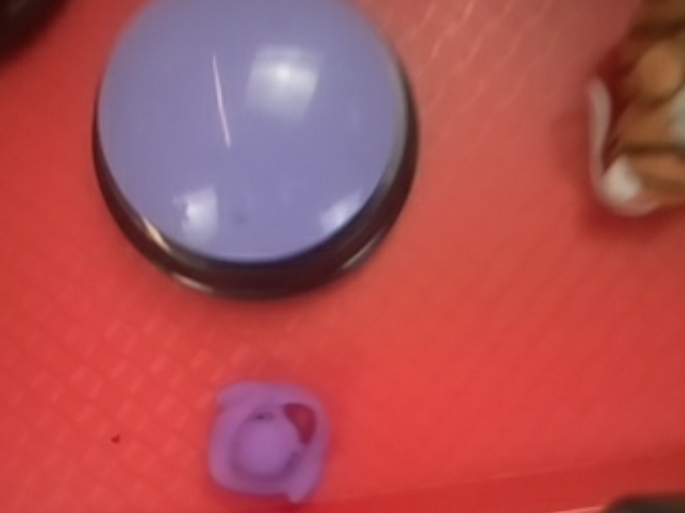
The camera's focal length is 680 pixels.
how wide would u say the purple duck at (269,444) is
Round it.
=> 3 centimetres
Estimate depth: the purple button at (255,146). Round it.
=> 16 centimetres
how far the purple button at (255,146) from the purple duck at (269,444)
Round it.
=> 7 centimetres
Range to the purple duck at (269,444)? Round it.
=> 17 centimetres
